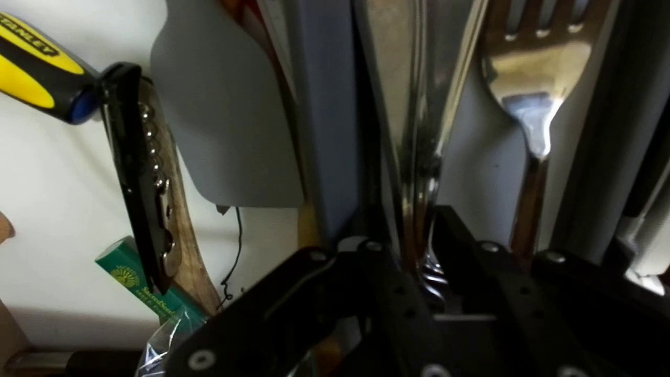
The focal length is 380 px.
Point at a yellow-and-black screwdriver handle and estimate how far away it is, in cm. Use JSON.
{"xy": [45, 70], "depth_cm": 15.6}
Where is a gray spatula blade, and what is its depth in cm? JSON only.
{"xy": [225, 115], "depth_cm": 16.4}
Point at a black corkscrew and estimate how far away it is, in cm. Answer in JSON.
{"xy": [132, 173], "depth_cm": 17.6}
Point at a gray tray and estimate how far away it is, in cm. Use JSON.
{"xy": [326, 115], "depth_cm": 12.7}
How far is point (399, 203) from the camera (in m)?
0.154
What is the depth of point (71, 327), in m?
0.293
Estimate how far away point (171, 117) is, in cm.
16.9
